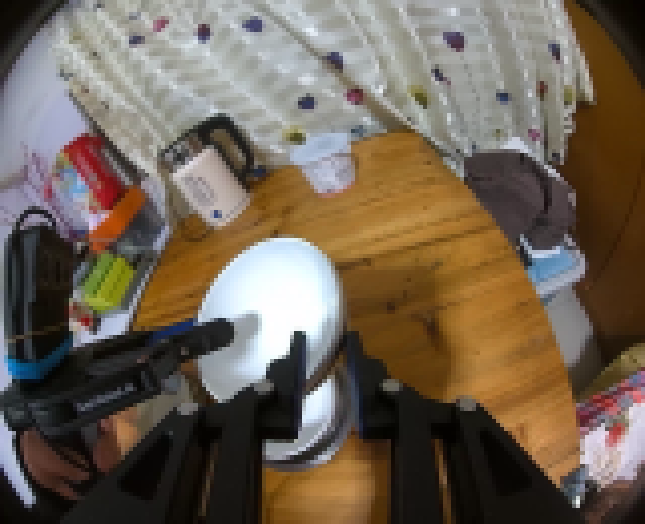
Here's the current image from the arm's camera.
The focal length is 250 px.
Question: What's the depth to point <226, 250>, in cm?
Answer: Approx. 48.2 centimeters

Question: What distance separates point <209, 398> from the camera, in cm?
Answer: Approx. 27.8 centimeters

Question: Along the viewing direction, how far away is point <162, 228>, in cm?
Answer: Approx. 78.9 centimeters

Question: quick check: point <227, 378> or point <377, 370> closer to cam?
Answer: Point <377, 370>

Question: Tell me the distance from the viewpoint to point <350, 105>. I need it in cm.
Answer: Approx. 54.2 centimeters

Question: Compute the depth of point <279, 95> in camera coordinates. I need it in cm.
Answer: Approx. 51.4 centimeters

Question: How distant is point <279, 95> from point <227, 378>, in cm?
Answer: Approx. 64.8 centimeters

